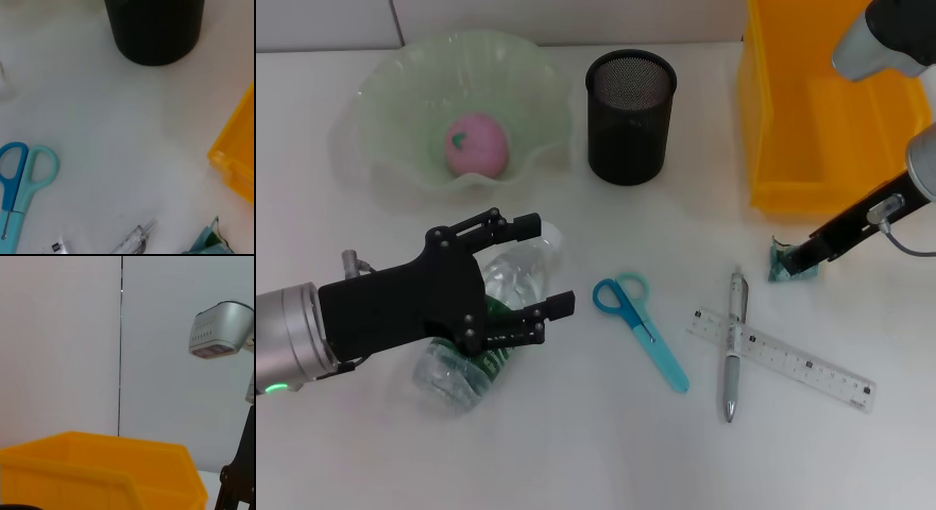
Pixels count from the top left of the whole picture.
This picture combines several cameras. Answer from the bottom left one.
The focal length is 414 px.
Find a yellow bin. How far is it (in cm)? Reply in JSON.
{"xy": [98, 487], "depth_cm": 42.4}
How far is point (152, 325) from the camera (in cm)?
88.8
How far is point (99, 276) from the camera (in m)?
0.808
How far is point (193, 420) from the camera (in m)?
0.873
